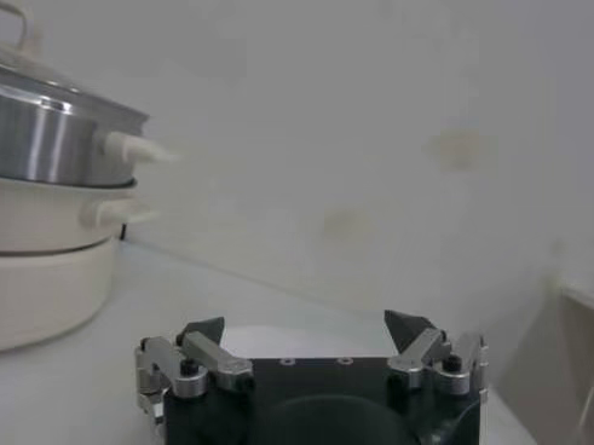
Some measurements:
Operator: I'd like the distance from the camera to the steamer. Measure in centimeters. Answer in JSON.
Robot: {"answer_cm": 27.3}
